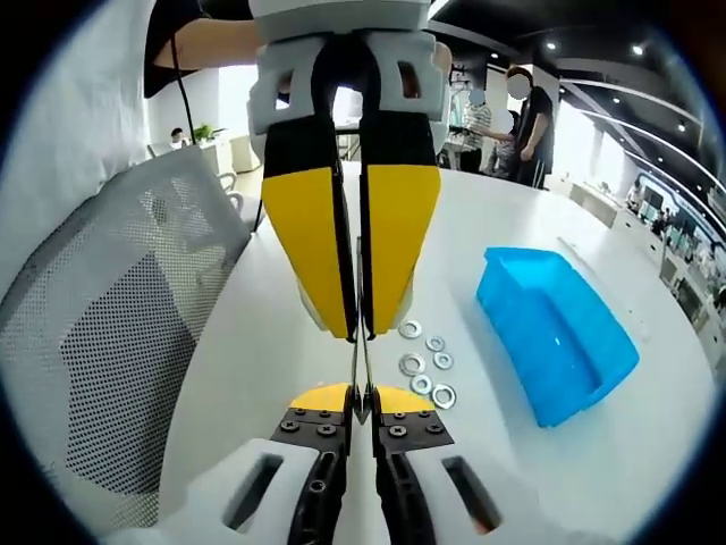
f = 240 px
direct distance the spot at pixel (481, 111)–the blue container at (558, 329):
211.0cm.
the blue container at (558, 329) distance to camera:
18.8cm.
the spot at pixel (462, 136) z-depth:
175.8cm.
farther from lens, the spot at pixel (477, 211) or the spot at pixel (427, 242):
The spot at pixel (477, 211).
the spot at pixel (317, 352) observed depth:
17.1cm.
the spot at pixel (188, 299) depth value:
19.9cm.
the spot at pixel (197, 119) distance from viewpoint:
300.7cm.
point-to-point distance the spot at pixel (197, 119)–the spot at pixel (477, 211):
519.1cm.
